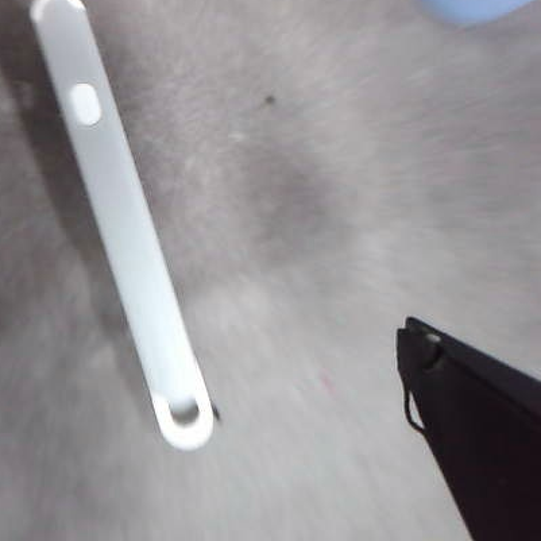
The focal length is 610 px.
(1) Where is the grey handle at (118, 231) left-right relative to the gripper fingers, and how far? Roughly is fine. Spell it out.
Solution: Left three centimetres
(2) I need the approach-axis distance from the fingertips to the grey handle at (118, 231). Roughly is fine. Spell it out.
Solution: Nine centimetres
